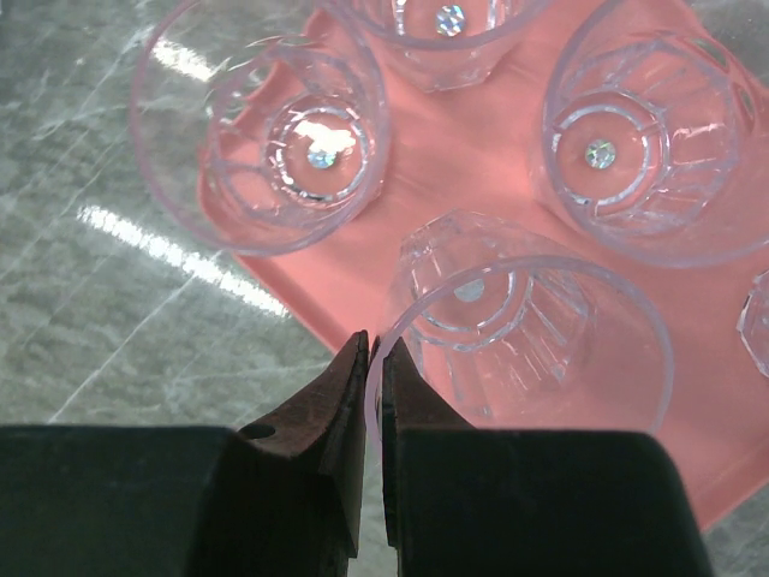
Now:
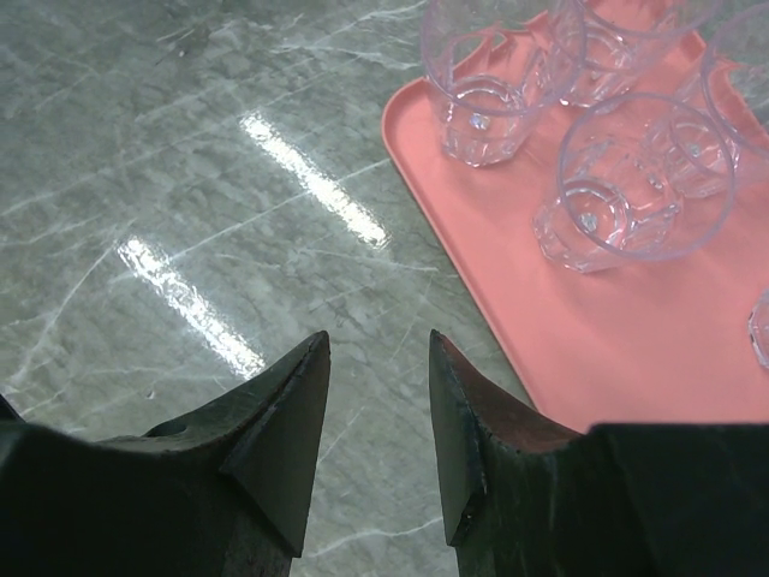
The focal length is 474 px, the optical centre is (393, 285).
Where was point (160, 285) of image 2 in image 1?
hidden
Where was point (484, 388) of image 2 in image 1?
on the gripper
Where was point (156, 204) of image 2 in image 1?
[1, 373]
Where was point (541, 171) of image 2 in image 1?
[425, 199]
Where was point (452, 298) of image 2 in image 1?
hidden
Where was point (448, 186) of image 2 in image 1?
[314, 257]
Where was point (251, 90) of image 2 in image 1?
[35, 201]
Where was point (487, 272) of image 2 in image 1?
hidden
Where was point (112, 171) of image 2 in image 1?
out of view
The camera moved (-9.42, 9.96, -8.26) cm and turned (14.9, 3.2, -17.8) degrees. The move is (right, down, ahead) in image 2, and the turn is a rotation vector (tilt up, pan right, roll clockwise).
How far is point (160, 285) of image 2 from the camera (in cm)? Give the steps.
Same point in image 1: hidden, so can't triangulate
Estimated depth: about 32.2 cm
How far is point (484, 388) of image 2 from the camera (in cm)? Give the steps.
Same point in image 1: it moves with the camera, so can't triangulate
Estimated depth: about 9.8 cm
